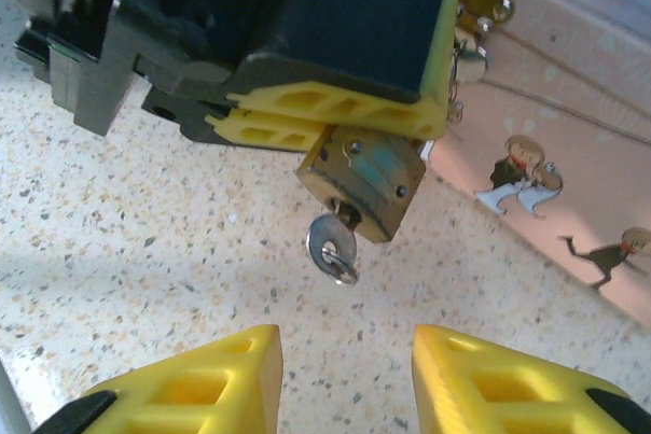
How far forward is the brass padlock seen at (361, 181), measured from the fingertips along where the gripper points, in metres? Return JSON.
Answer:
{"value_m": 0.026}
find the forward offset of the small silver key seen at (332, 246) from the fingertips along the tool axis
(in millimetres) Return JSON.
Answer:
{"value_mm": 16}
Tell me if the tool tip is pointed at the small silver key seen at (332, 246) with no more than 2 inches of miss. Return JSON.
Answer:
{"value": true}
